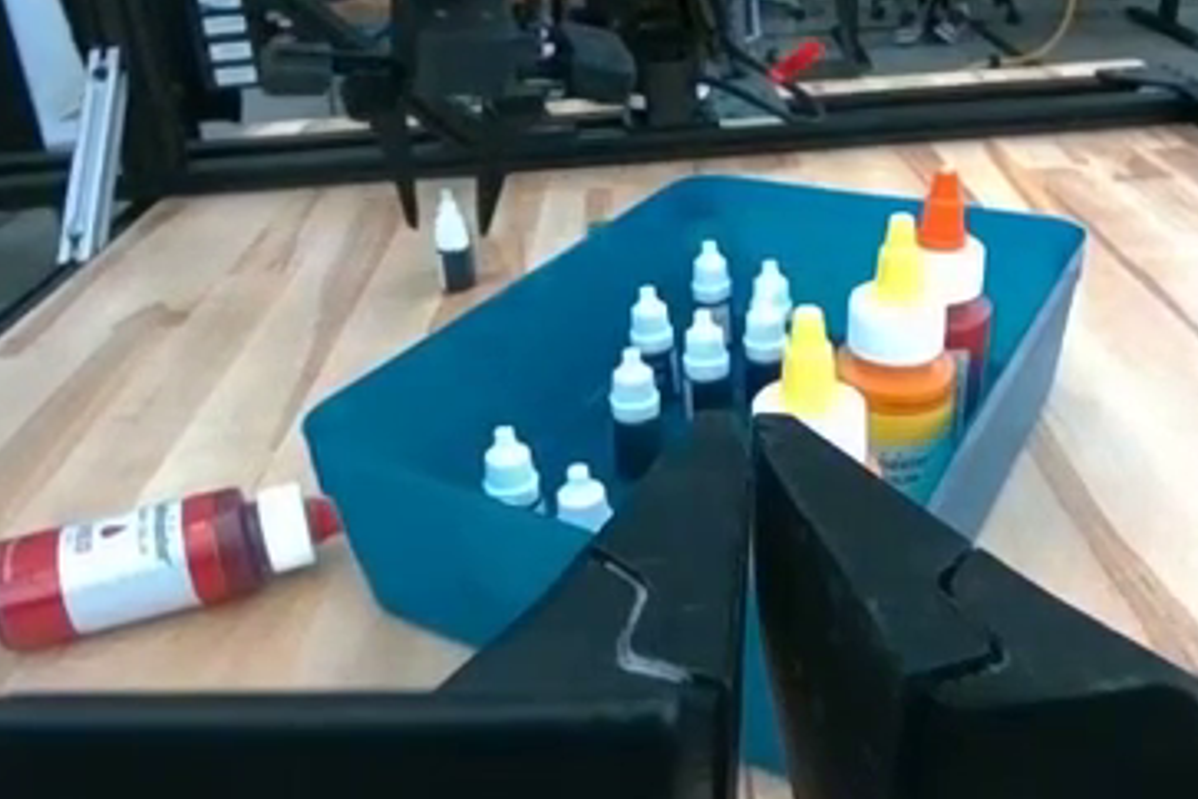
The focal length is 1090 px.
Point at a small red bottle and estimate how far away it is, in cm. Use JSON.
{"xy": [113, 572], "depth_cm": 33.0}
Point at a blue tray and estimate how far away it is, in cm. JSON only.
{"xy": [463, 559], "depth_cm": 30.3}
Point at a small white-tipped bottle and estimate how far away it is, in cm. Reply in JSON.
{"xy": [509, 460], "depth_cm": 34.4}
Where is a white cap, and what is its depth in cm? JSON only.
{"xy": [635, 391], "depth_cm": 38.8}
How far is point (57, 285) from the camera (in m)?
0.62
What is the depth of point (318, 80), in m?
0.52
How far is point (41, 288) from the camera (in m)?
0.62
